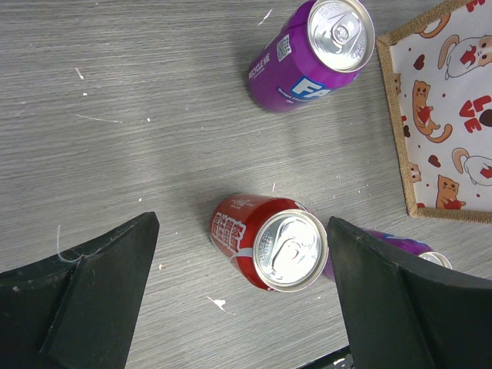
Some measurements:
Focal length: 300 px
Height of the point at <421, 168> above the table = 26 millimeters
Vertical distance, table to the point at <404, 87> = 22 millimeters
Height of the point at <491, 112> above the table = 116 millimeters
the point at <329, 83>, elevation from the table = 101 millimeters
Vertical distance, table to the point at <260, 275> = 118 millimeters
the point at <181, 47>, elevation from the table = 0 millimeters
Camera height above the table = 289 millimeters
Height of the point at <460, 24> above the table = 93 millimeters
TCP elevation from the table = 147 millimeters
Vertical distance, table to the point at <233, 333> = 0 millimeters
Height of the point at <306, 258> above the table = 115 millimeters
